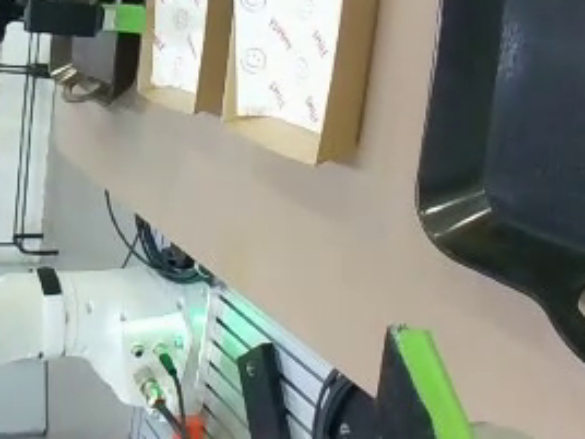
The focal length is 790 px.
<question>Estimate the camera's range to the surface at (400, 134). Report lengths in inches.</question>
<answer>Around 17.5 in.</answer>
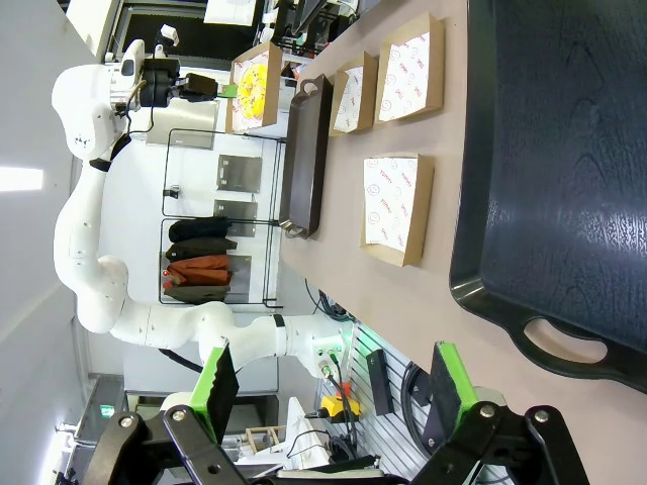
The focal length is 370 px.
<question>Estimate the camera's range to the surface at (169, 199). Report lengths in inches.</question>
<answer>Around 158.2 in.</answer>
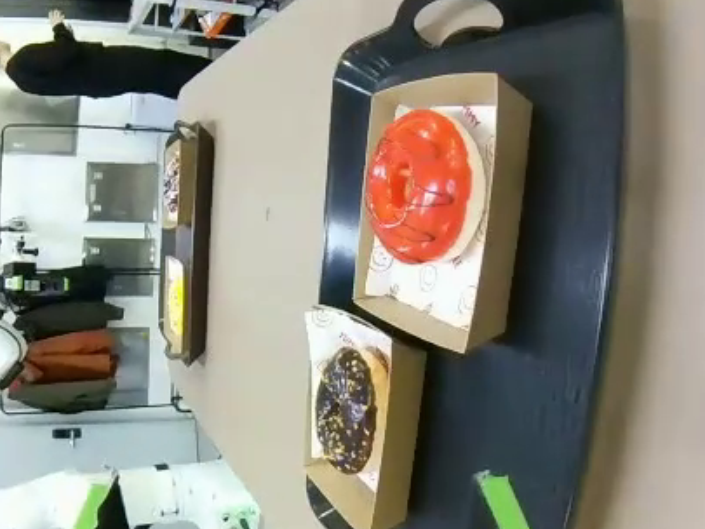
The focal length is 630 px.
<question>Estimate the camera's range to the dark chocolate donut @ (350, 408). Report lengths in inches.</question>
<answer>Around 17.5 in.</answer>
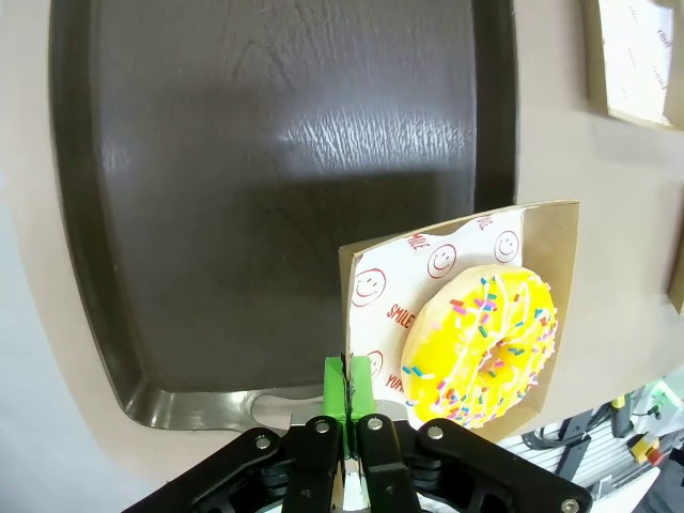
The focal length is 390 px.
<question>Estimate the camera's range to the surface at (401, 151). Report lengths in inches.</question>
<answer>Around 9.3 in.</answer>
